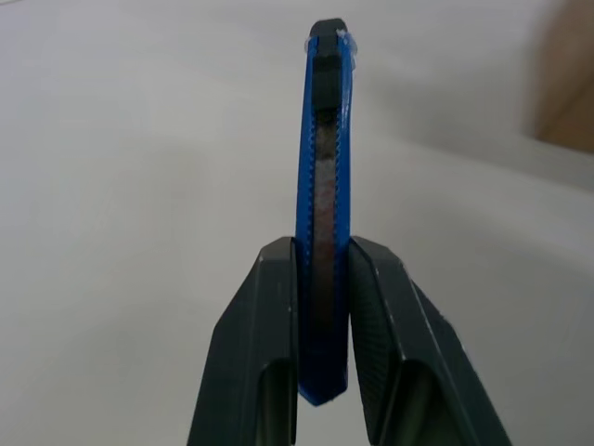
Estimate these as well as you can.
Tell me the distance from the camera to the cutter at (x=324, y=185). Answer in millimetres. Approximately 99 mm.
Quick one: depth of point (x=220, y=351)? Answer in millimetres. Approximately 61 mm.
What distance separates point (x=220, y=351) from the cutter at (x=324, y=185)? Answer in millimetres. Approximately 53 mm.
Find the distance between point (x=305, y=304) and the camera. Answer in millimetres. Approximately 85 mm.
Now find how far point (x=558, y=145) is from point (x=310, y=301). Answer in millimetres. Approximately 178 mm.
